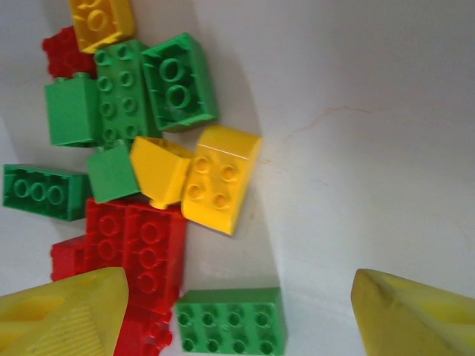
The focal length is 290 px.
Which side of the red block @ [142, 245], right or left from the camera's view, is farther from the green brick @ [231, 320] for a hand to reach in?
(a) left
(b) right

a

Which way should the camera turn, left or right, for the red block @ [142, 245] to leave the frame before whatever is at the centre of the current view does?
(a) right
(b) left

a

